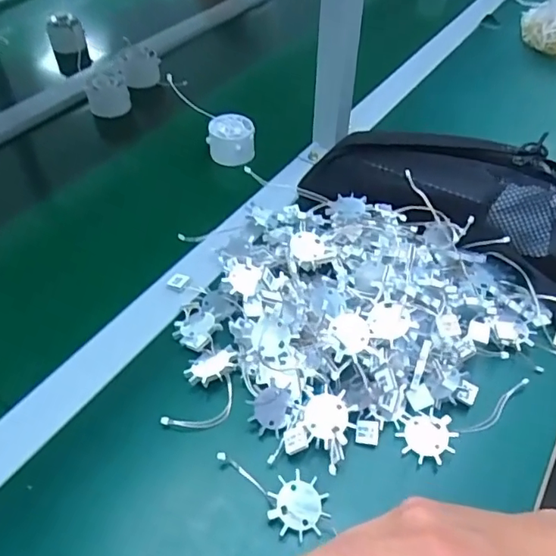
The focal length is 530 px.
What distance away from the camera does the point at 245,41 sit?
2.962 ft

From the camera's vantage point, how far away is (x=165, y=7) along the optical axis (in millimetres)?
1048

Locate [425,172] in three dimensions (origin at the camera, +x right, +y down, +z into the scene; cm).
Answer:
(13.5, -9.7, 48.3)

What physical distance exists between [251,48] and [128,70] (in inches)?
12.00

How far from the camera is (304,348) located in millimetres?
383

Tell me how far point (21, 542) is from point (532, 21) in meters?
0.89

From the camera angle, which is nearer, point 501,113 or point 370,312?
point 370,312

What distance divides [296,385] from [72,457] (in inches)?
6.40

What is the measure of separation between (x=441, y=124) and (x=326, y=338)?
491 mm

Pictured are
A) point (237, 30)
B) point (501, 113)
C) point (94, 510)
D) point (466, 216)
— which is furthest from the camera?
point (237, 30)

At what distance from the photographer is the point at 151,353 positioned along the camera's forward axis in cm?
41.2

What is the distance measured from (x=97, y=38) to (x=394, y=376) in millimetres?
986

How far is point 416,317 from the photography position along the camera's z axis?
39.1 centimetres

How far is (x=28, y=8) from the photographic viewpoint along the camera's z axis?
2.966 feet

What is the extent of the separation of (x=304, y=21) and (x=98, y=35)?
430 mm

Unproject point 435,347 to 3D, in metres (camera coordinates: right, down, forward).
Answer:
(0.119, 0.052, 0.397)

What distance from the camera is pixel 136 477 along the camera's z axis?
1.196ft

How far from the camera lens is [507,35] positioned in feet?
2.67

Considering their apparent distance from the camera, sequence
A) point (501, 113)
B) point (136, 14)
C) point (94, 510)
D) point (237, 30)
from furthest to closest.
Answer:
point (136, 14) > point (237, 30) > point (501, 113) > point (94, 510)

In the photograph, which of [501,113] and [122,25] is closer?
[501,113]

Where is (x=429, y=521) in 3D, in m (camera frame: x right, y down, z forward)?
(0.077, 0.124, 0.267)

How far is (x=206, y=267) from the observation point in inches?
18.50
